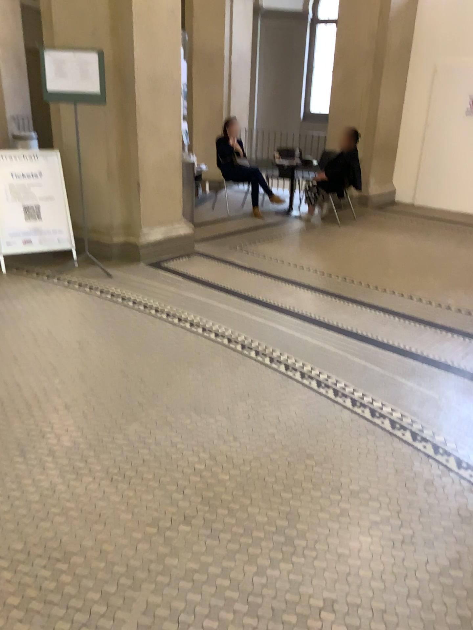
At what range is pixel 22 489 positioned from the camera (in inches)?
85.0

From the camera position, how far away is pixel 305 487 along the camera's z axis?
7.31ft

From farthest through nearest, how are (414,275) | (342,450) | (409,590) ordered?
(414,275) > (342,450) > (409,590)

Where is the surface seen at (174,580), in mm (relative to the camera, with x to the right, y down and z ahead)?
(-211, 905, 1773)

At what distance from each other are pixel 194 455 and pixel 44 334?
5.37ft

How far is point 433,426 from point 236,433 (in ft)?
3.29

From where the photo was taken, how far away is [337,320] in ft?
12.8

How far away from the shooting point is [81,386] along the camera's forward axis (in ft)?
9.51

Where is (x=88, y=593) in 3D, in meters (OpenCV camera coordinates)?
(-0.49, 0.92, 1.72)

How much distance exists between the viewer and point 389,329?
3.77m

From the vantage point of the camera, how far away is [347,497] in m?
2.18

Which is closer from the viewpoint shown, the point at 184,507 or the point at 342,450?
the point at 184,507

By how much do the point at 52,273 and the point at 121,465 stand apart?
9.19 ft

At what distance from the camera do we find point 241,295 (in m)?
4.32

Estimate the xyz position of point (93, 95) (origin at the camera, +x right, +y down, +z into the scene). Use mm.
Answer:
(-1154, -1744, 4211)

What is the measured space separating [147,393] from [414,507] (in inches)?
56.9

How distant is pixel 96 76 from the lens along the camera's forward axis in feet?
13.7

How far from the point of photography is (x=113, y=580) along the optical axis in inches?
69.5

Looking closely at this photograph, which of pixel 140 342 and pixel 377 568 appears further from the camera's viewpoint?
pixel 140 342

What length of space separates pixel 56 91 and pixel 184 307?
2.02m

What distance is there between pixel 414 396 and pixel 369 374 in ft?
1.02

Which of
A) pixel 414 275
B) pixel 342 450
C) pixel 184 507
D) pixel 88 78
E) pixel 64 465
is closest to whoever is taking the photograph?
pixel 184 507

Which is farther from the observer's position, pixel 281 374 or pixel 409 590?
pixel 281 374
